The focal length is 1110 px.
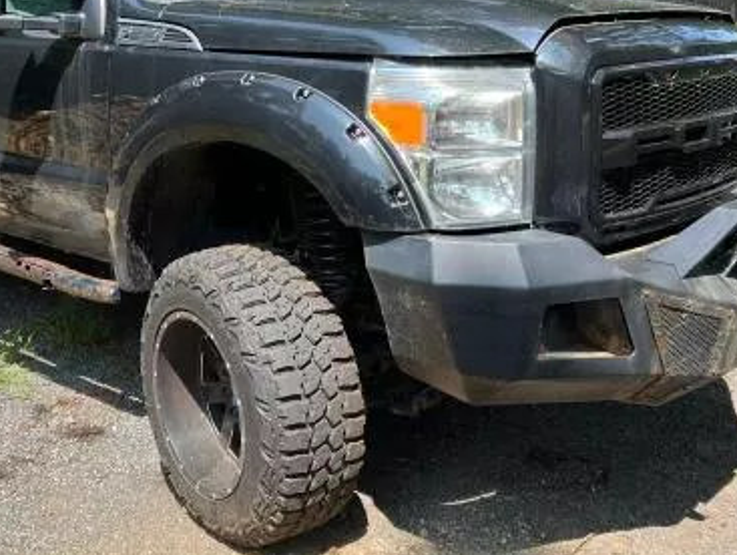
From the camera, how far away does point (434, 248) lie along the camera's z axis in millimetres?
2791

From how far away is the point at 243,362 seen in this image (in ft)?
10.0

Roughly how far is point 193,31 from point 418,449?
5.53 feet

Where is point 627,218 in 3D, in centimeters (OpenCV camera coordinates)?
(70, -16, 310)

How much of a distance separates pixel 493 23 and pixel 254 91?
26.5 inches

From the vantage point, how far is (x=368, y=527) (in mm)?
3485

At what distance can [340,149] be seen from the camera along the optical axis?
286 centimetres

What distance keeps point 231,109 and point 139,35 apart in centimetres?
60

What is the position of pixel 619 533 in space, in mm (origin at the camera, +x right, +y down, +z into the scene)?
(749, 765, 3483)

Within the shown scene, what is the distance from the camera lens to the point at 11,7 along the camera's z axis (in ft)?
13.0

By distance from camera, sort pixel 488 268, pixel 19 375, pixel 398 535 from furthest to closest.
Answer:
pixel 19 375, pixel 398 535, pixel 488 268

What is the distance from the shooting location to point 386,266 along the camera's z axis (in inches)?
112

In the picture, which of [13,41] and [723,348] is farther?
[13,41]

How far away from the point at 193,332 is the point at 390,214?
911 millimetres

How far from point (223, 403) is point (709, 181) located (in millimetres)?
1655

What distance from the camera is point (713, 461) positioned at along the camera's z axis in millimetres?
3978

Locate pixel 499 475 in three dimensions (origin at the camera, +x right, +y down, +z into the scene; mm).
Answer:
(433, 659, 3838)

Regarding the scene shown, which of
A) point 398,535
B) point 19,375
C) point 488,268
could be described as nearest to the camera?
point 488,268

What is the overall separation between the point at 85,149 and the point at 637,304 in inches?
74.4

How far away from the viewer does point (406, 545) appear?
338cm

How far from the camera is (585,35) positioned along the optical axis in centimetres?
298

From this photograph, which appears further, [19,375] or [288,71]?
[19,375]

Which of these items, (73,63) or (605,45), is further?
(73,63)
